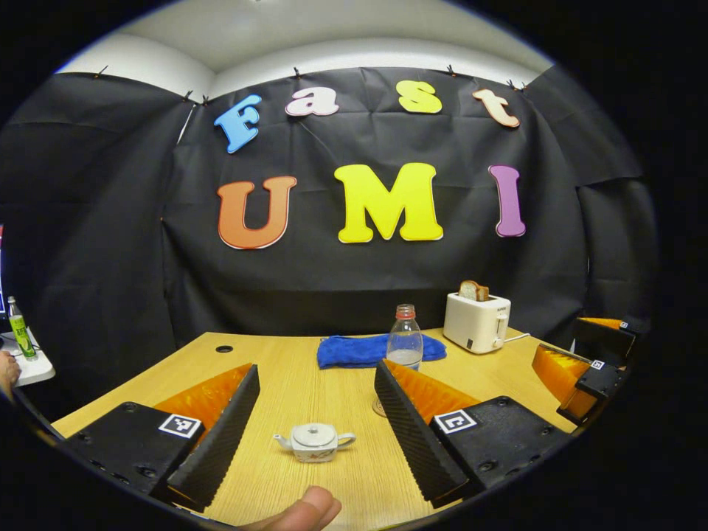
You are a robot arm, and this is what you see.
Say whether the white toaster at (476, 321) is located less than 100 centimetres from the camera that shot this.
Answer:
Yes.
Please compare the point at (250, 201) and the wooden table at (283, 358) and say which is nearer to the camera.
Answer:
The wooden table at (283, 358).
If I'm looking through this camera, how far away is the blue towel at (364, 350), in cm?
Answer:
56.6 centimetres.
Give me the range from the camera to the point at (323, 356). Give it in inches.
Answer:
21.3 inches.
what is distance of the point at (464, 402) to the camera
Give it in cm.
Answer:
8.8 centimetres.
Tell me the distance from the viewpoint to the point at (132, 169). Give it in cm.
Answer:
53.4 centimetres.
